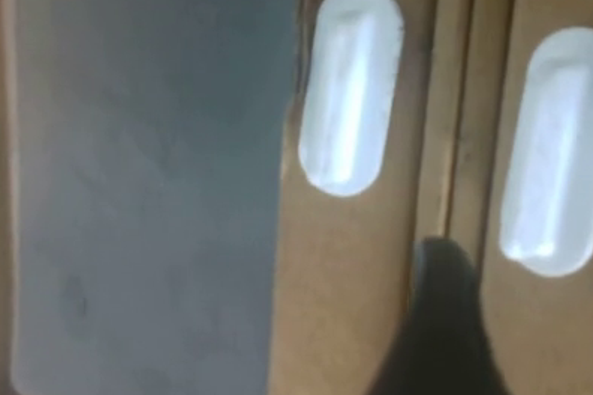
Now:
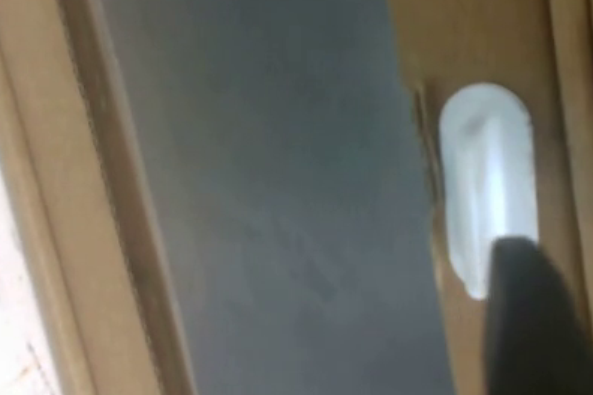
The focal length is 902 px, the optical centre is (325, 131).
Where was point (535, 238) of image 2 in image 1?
[382, 141]
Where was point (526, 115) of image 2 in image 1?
[400, 20]
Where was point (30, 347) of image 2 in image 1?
out of view
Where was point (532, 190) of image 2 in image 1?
[389, 93]
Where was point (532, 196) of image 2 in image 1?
[388, 99]
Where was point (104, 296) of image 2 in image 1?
out of view
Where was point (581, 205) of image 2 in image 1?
[431, 116]
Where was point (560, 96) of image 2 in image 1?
[435, 7]
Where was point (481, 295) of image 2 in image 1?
[320, 185]
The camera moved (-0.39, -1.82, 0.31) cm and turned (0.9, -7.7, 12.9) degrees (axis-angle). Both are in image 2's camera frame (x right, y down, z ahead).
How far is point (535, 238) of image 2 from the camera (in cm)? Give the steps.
Same point in image 1: (382, 141)
Lens distortion: small
With the camera's turn undone = (382, 141) rotated by (-0.9, 7.7, -12.9) degrees = (507, 128)
Parallax in y = 128 − 238 = -110 px
Pixels from centre = 128 − 131 = -3 px
Depth = (focal length × move down − pixels from centre × move ahead) ÷ parallax = (902 × (-1.82) − (-3) × 0.31) ÷ (-110) = (-1641.64 − (-0.93)) ÷ (-110) = -1640.71 ÷ (-110) = 14.9 cm
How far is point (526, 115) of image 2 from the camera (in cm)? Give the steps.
Same point in image 1: (400, 20)
Lens distortion: small
With the camera's turn undone = (400, 20) rotated by (-0.9, 7.7, -12.9) degrees = (497, 4)
Parallax in y = 4 − 115 = -111 px
Pixels from centre = 4 − 131 = -127 px
Depth = (focal length × move down − pixels from centre × move ahead) ÷ parallax = (902 × (-1.82) − (-127) × 0.31) ÷ (-111) = (-1641.64 − (-39.37)) ÷ (-111) = -1602.27 ÷ (-111) = 14.4 cm
